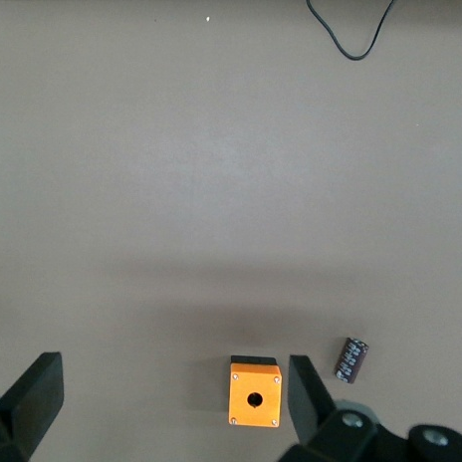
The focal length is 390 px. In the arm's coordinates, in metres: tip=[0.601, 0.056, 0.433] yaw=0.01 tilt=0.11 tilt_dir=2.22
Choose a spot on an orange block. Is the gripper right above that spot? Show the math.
Orange block: pixel (256, 382)
Spot straight below the gripper: (214, 255)
Error right in the image ≈ 0.058 m
Error up in the image ≈ -0.175 m
Image right, in the arm's axes = (cos(yaw), sin(yaw)) = (cos(0.01), sin(0.01)) = (1.000, 0.010)
Image up, in the arm's axes = (-sin(yaw), cos(yaw)) = (-0.010, 1.000)
Move = error right * image right + error up * image up = 0.058 * (1.000, 0.010) + (-0.175) * (-0.010, 1.000) = (0.060, -0.174) m
New position = tip + move = (0.601, 0.056) + (0.060, -0.174) = (0.661, -0.118) m
Distance to move = sqrt(0.060^2 + (-0.174)^2) = 0.184 m
Lined up (within 0.02 m)? 0.184 >= 0.02, so no
